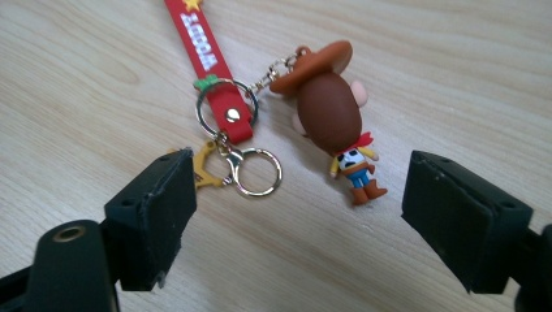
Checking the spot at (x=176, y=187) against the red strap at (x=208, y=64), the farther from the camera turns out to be the red strap at (x=208, y=64).
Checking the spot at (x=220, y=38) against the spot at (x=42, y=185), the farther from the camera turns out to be the spot at (x=220, y=38).
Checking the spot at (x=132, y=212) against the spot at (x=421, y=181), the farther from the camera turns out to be the spot at (x=421, y=181).
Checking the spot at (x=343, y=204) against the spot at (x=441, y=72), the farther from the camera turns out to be the spot at (x=441, y=72).
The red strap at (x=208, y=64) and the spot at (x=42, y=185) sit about 9.7 cm from each other.
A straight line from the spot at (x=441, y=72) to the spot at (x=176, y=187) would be 15.4 cm long.
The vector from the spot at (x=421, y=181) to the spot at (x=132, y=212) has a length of 8.0 cm.
